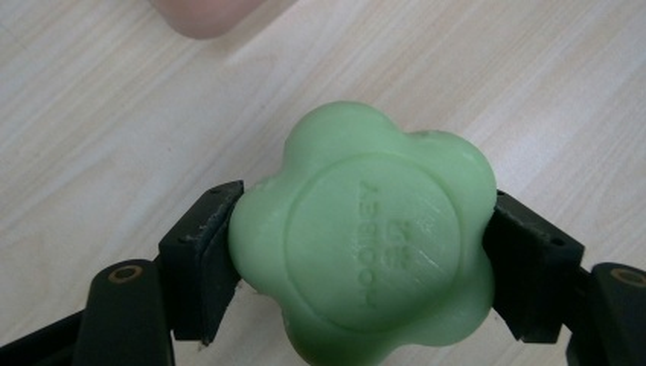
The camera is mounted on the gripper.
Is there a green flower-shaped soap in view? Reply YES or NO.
YES

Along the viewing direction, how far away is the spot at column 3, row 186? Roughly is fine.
148 mm

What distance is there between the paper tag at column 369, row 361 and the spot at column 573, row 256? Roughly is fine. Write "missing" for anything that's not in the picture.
missing

